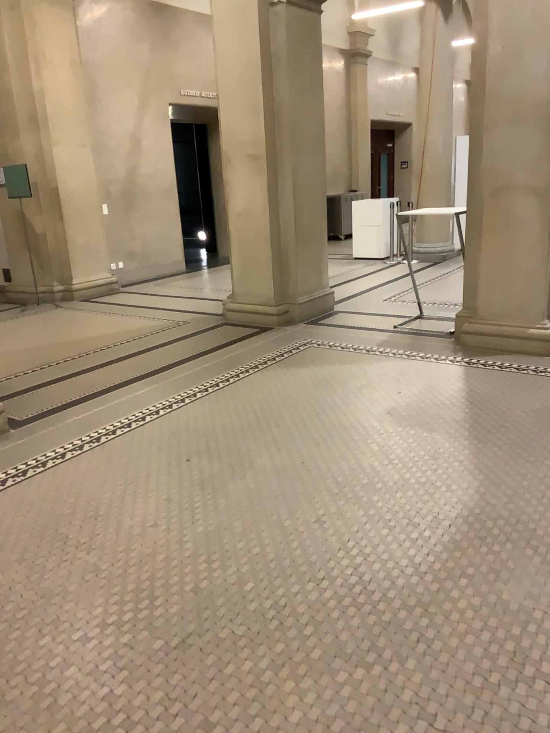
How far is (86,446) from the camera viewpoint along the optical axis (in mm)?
3652

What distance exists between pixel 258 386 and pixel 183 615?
242cm

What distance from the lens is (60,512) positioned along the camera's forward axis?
115 inches

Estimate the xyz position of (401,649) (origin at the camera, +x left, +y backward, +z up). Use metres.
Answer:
(-0.41, -1.97, -0.94)

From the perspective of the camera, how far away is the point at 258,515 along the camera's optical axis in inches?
110

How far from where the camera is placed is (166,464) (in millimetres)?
3377

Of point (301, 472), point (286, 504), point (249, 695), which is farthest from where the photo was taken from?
point (301, 472)

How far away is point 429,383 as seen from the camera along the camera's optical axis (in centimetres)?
435

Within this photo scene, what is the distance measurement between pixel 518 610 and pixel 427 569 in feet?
1.17

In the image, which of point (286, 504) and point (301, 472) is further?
point (301, 472)

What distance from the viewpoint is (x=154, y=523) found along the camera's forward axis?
2.78m

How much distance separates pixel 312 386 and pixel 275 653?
8.39 feet

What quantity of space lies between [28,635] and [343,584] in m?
1.14

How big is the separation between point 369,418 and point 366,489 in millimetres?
896

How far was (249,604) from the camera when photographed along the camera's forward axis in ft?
7.29

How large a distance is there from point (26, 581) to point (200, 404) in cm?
195

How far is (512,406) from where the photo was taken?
3.88 metres

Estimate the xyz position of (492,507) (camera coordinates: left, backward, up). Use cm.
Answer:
(-99, -276, -67)

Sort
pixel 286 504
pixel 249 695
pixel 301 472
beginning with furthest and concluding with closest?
1. pixel 301 472
2. pixel 286 504
3. pixel 249 695

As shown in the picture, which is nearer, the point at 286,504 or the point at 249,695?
the point at 249,695

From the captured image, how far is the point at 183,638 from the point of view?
208 cm

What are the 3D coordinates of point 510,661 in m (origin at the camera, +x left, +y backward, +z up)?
(-0.74, -1.91, -0.94)
